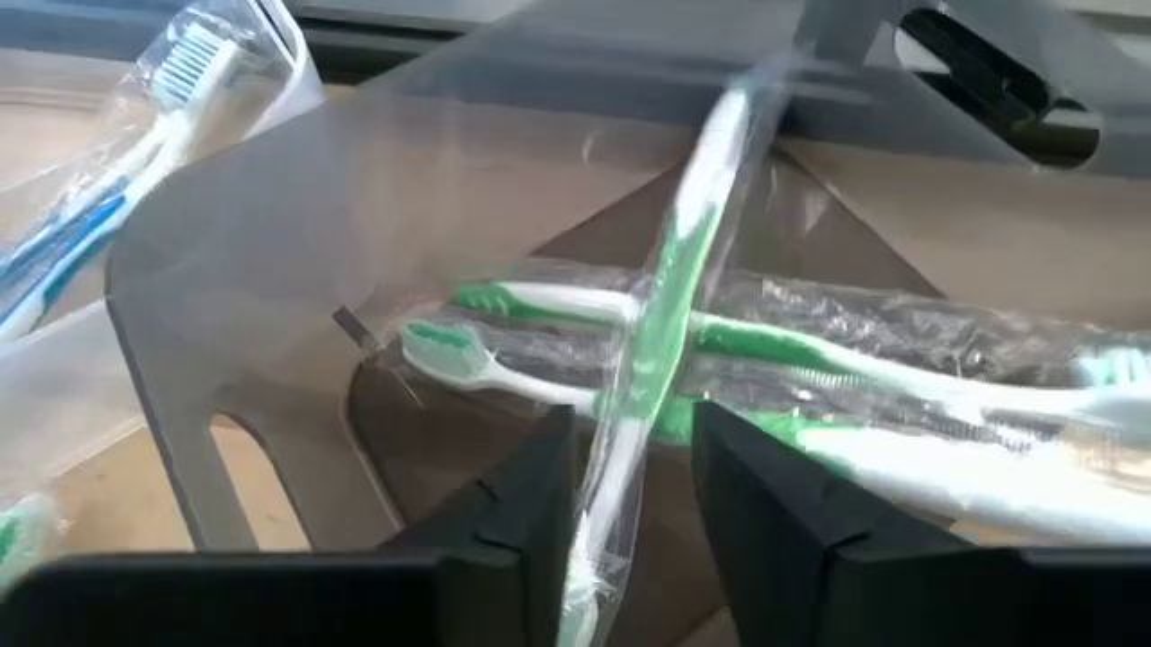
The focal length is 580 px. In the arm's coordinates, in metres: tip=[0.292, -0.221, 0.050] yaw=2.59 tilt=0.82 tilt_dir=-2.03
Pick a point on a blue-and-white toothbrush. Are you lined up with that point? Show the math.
Blue-and-white toothbrush: pixel (202, 62)
Where the gripper would land if it went straight down: (643, 439)
Gap right in the picture ≈ -0.144 m
Gap up in the picture ≈ 0.133 m
Picture right, in the arm's axes = (cos(yaw), sin(yaw)) = (cos(2.59), sin(2.59)) = (-0.852, 0.524)
Picture up, in the arm's axes = (-sin(yaw), cos(yaw)) = (-0.524, -0.852)
Move = gap right × picture right + gap up × picture up = -0.144 × (-0.852, 0.524) + 0.133 × (-0.524, -0.852) = (0.053, -0.189) m
Target = tip + move = (0.292, -0.221) + (0.053, -0.189) = (0.345, -0.410) m
Distance to move = √(0.053² + (-0.189)²) = 0.196 m
Lined up (within 0.02 m)? 0.196 ≥ 0.02, so no
